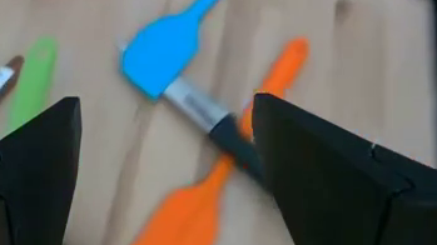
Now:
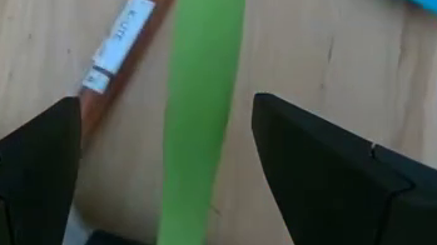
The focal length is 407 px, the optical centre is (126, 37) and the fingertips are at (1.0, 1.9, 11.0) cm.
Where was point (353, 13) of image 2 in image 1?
[116, 93]
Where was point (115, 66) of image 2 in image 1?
out of view
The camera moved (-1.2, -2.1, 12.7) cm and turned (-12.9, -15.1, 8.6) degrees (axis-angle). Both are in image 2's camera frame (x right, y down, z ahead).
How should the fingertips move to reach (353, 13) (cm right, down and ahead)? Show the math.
Same point in image 1: (116, 93)
Lens distortion: small
Without the rotation = (116, 93) rotated by (12.9, 15.1, -8.6) degrees = (227, -6)
Parallax in x = 227 − 353 = -126 px
Pixels from centre = 227 − 126 = 101 px
Depth = (focal length × move right − pixels from centre × move ahead) ÷ parallax = (407 × (-1.2) − 101 × 12.7) ÷ (-126) = (-488.4 − 1282.7) ÷ (-126) = -1771.1 ÷ (-126) = 14.1 cm
Right of the camera = (x − centre x) × depth ÷ focal length = (353 − 126) × 14.1 ÷ 407 = 7.9 cm
Down from the camera = (y − centre y) × depth ÷ focal length = (13 − 37) × 14.1 ÷ 407 = -0.8 cm
Offset = (right, down, depth) − fingertips = (7.9, -0.8, 14.1) − (1.0, 1.9, 11.0) = (6.9, -2.7, 3.1) cm
Between the fingers? no
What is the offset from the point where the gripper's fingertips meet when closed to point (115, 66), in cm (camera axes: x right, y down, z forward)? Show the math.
Same point in image 1: out of view, so can't triangulate
Depth by eye ≈ 13.4 cm
Right of the camera = (x − centre x) × depth ÷ focal length = (115 − 126) × 13.4 ÷ 407 = -0.4 cm
Down from the camera = (y − centre y) × depth ÷ focal length = (66 − 37) × 13.4 ÷ 407 = 1.0 cm
Offset = (right, down, depth) − fingertips = (-0.4, 1.0, 13.4) − (1.0, 1.9, 11.0) = (-1.4, -0.9, 2.4) cm
Between the fingers? no
